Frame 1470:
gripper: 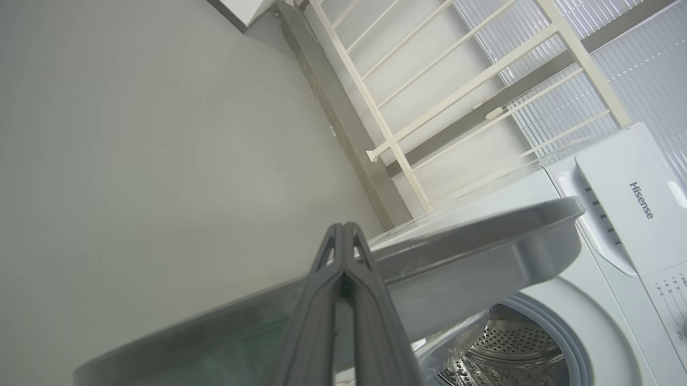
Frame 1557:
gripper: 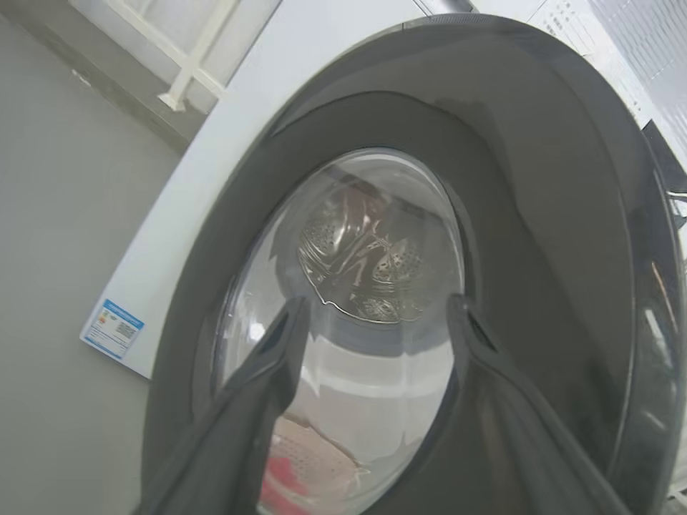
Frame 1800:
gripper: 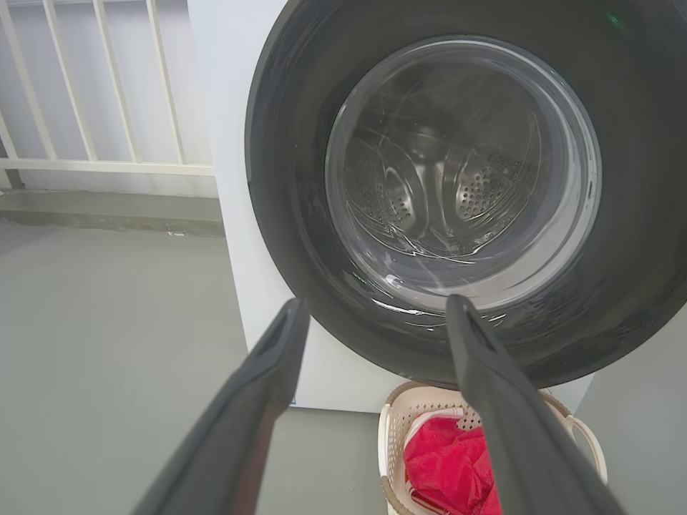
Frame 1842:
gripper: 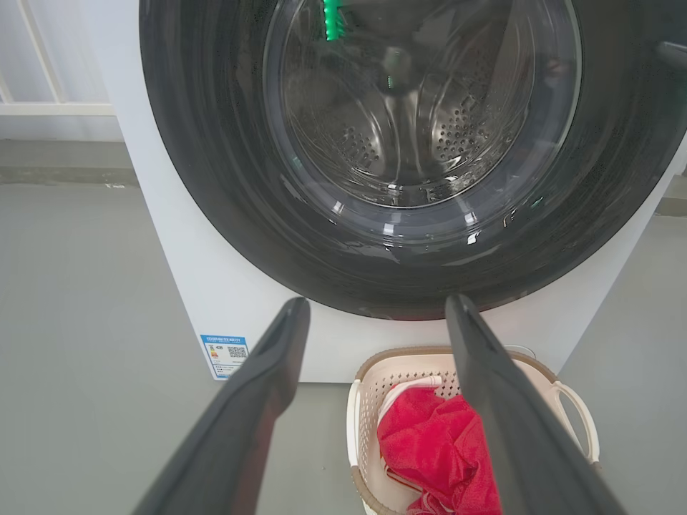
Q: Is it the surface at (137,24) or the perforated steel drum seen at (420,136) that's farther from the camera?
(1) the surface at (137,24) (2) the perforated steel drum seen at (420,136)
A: (2) the perforated steel drum seen at (420,136)
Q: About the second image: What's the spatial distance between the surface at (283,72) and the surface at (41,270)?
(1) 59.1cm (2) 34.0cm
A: (1) 59.1cm
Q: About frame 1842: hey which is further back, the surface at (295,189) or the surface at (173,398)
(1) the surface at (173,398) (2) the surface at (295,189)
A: (1) the surface at (173,398)
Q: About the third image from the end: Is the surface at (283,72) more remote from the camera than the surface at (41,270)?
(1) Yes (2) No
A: (2) No
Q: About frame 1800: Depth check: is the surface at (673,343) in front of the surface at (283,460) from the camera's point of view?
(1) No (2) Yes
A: (1) No
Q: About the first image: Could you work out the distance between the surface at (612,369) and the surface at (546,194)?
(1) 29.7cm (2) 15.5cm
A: (1) 29.7cm
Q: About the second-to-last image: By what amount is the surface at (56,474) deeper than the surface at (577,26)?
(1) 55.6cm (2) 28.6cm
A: (2) 28.6cm
